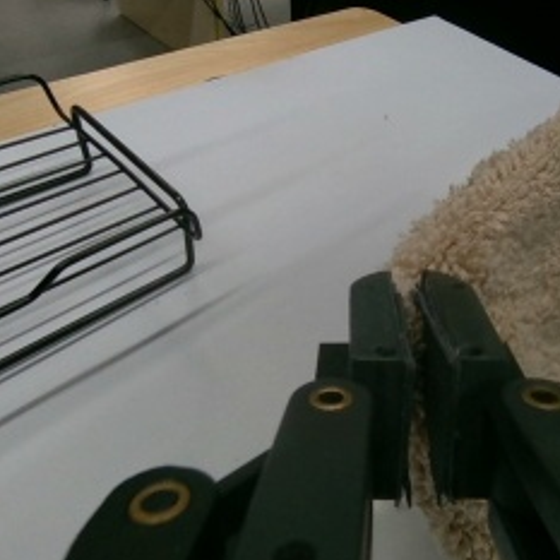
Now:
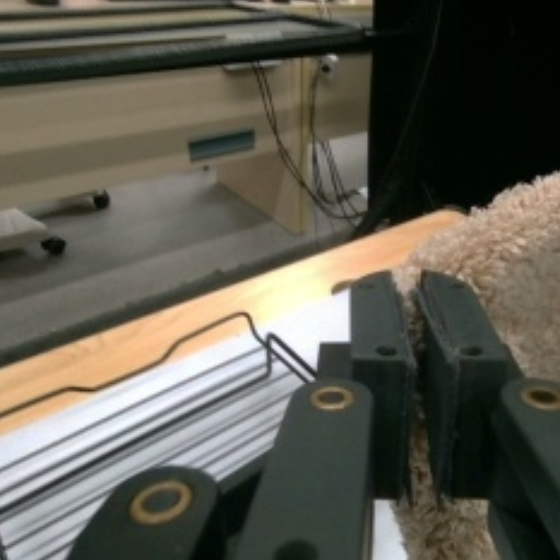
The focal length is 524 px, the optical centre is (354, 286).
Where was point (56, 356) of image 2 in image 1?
out of view
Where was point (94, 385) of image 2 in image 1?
out of view
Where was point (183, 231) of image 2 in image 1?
[80, 71]
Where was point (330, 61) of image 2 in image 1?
out of view
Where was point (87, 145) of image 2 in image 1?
out of view
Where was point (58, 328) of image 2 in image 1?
out of view
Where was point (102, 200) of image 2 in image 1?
out of view
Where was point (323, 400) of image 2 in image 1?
on the gripper
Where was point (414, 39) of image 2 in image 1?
out of view
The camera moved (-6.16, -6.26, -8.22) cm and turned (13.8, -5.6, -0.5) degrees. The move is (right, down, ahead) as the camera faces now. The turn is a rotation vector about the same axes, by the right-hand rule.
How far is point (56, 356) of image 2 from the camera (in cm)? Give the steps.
In image 1: out of view, so can't triangulate
Estimated depth ≈ 45.1 cm
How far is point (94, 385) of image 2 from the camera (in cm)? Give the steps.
In image 1: out of view, so can't triangulate
Estimated depth ≈ 42.3 cm
